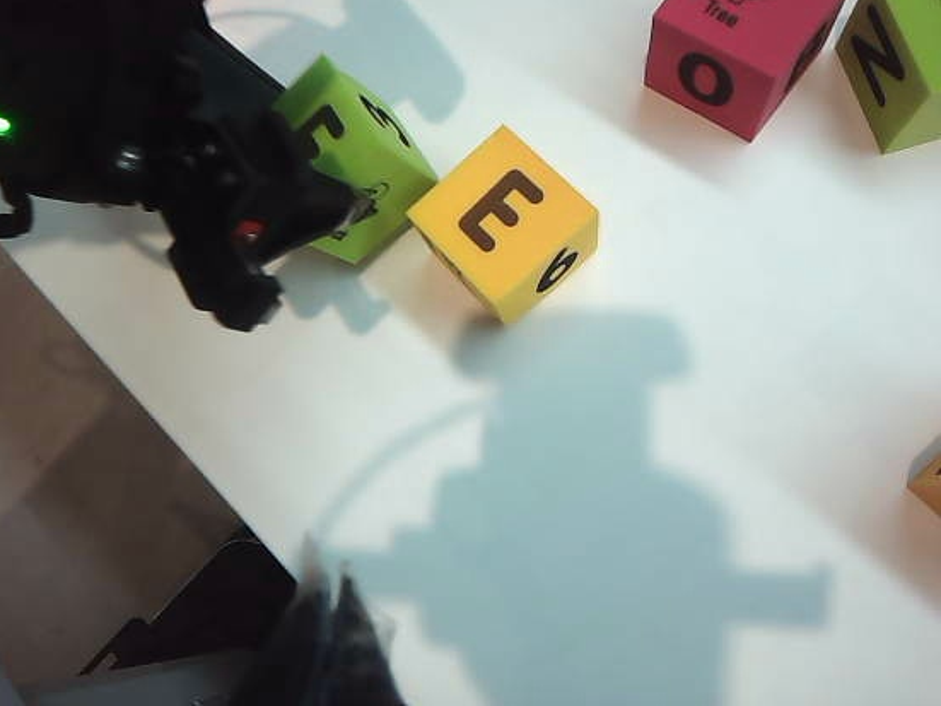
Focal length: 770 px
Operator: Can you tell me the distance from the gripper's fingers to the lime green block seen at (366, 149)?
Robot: around 0.207 m
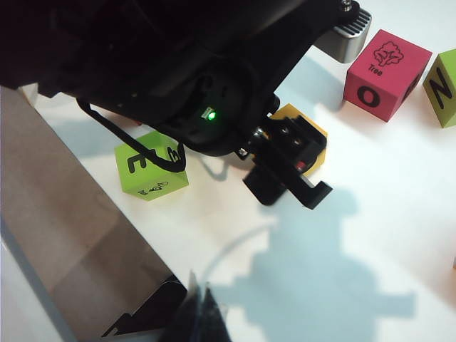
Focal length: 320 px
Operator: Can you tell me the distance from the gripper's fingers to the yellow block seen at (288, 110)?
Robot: around 0.216 m
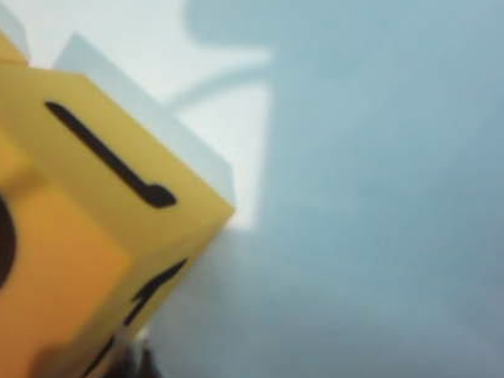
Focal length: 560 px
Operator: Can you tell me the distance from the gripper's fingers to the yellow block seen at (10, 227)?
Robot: around 0.033 m
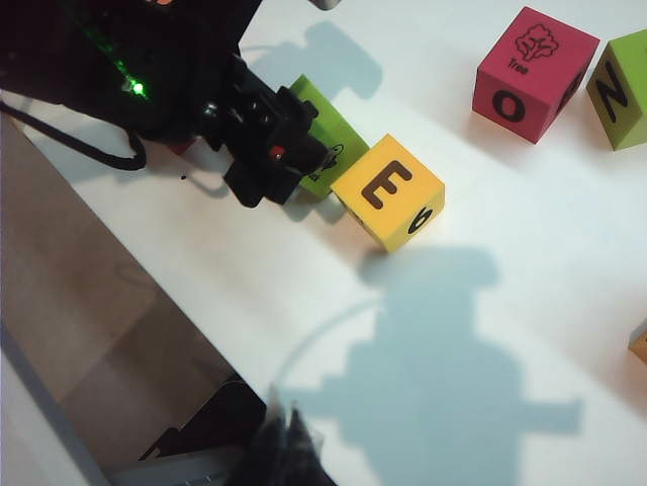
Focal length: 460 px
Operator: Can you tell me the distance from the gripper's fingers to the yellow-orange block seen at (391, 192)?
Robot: around 0.199 m
